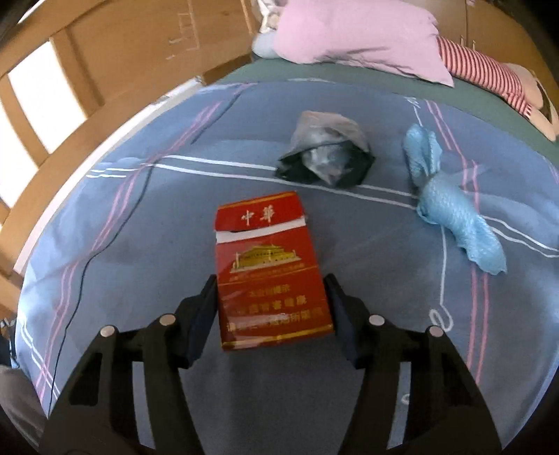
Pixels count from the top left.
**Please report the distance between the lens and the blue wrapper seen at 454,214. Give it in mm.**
106mm

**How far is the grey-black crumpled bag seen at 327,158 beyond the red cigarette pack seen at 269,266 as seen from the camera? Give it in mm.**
32mm

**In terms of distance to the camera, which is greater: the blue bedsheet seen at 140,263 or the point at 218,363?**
the blue bedsheet seen at 140,263

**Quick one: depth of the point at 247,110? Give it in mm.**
289mm

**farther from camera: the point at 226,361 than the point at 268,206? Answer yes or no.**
no

